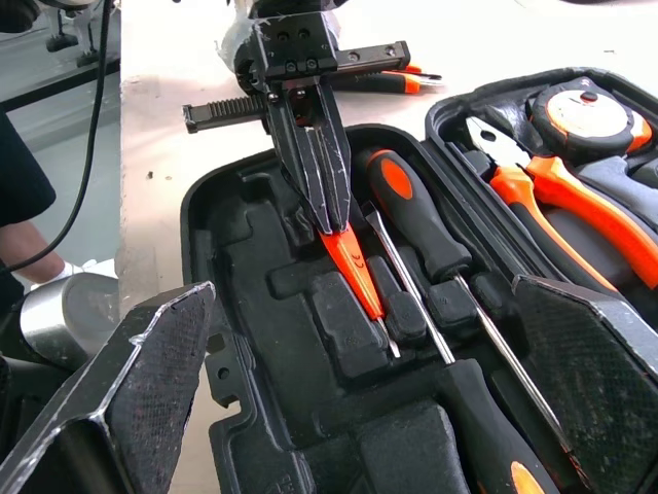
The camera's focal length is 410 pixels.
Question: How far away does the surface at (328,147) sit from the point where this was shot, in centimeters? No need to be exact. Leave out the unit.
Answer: 19

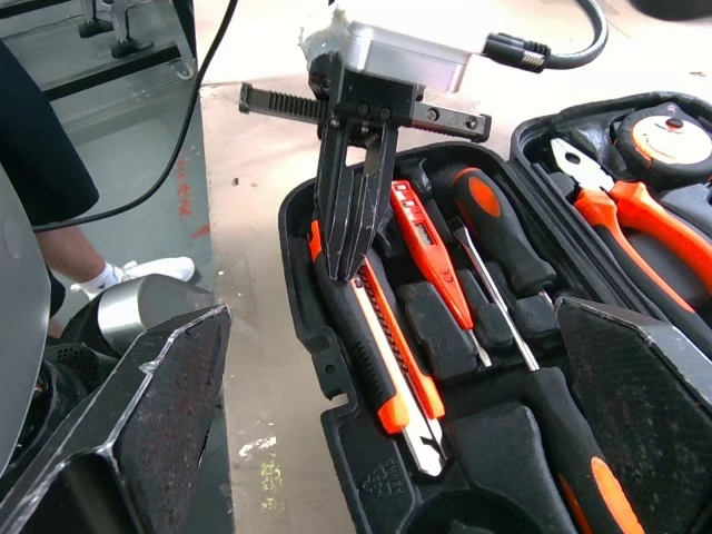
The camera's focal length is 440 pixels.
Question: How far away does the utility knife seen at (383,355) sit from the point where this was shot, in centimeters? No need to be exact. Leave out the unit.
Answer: 19

